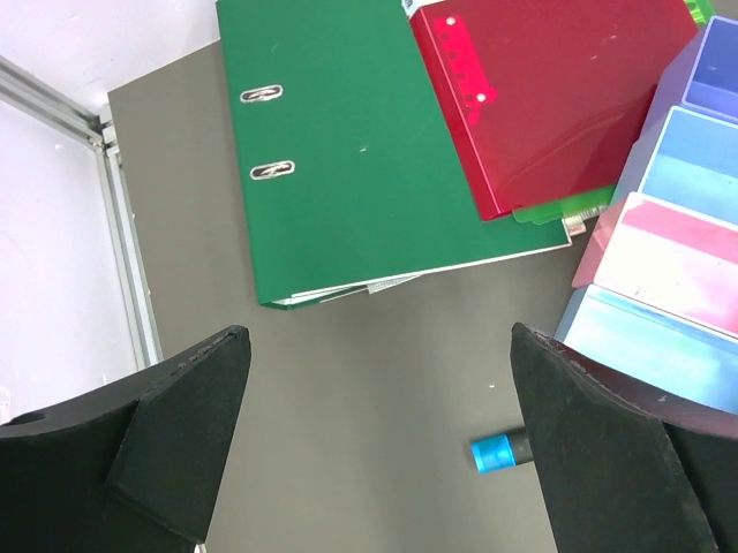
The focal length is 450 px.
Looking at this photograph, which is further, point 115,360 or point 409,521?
point 115,360

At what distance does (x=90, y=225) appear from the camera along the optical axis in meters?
0.543

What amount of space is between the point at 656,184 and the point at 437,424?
0.289m

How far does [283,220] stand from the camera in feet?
1.303

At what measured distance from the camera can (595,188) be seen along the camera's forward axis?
0.394 m

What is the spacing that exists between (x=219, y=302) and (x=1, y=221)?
219 mm

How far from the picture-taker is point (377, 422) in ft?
1.394

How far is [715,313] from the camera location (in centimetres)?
36.7

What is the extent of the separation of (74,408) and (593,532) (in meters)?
0.104

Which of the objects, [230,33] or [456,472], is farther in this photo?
[230,33]

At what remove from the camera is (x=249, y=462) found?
443 millimetres

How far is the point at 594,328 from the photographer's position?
0.378 meters

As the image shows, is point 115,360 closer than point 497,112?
No

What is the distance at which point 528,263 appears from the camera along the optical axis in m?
0.422

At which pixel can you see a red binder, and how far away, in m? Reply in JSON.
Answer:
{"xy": [554, 92], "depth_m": 0.411}

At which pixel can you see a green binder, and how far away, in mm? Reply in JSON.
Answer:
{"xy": [346, 150], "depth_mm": 410}

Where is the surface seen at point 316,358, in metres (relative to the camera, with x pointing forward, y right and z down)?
(0.447, -0.058, 0.081)

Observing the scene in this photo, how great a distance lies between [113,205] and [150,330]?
183mm

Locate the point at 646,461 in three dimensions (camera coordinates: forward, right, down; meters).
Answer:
(0.072, 0.044, 0.030)
